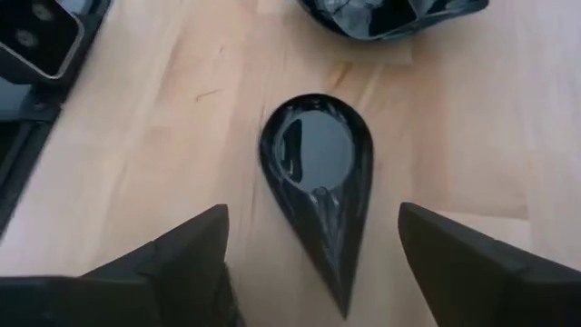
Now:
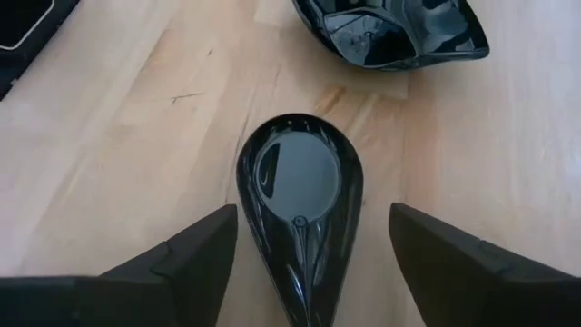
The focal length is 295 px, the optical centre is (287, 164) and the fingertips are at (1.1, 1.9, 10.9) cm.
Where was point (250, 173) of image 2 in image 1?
[270, 154]
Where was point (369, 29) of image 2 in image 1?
[368, 1]
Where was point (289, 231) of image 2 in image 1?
[310, 201]
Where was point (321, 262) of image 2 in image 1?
[341, 232]
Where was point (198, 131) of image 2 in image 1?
[221, 123]
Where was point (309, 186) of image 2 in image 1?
[325, 157]
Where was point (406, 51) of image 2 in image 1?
[405, 16]
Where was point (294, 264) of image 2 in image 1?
[319, 232]
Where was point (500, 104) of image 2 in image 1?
[507, 52]
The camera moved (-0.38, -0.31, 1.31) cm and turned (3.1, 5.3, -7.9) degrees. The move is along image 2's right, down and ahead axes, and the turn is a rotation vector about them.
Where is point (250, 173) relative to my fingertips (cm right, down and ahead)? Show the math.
Match in image 1: (270, 154)
Lens distortion: small
Without the rotation = (270, 154) rotated by (-3.1, -5.3, 7.9) degrees = (243, 166)
Parallax in x = 243 − 250 = -7 px, too small to triangulate
Depth by eye ≈ 11.3 cm
Right of the camera = (x − centre x) × depth / focal length = (250 − 287) × 11.3 / 295 = -1.4 cm
Down from the camera = (y − centre y) × depth / focal length = (173 − 164) × 11.3 / 295 = 0.3 cm
From the fingertips = (right, down, depth) − fingertips = (-1.4, 0.3, 11.3) − (1.1, 1.9, 10.9) = (-2.5, -1.6, 0.4) cm
Between the fingers? maybe
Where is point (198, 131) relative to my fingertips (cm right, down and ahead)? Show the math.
Match in image 1: (221, 123)
Lens distortion: small
Without the rotation = (221, 123) rotated by (-3.1, -5.3, 7.9) degrees = (198, 128)
Parallax in y = 128 − 131 = -3 px, too small to triangulate
Depth by eye ≈ 13.7 cm
Right of the camera = (x − centre x) × depth / focal length = (198 − 287) × 13.7 / 295 = -4.1 cm
Down from the camera = (y − centre y) × depth / focal length = (131 − 164) × 13.7 / 295 = -1.5 cm
From the fingertips = (right, down, depth) − fingertips = (-4.1, -1.5, 13.7) − (1.1, 1.9, 10.9) = (-5.2, -3.4, 2.8) cm
Between the fingers? no
